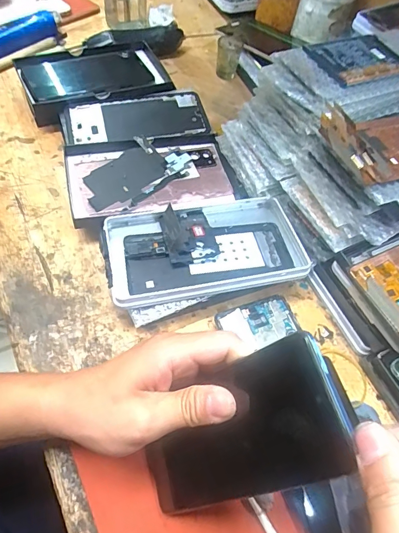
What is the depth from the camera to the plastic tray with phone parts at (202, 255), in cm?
36.5
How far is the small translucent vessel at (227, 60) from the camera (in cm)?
55.8
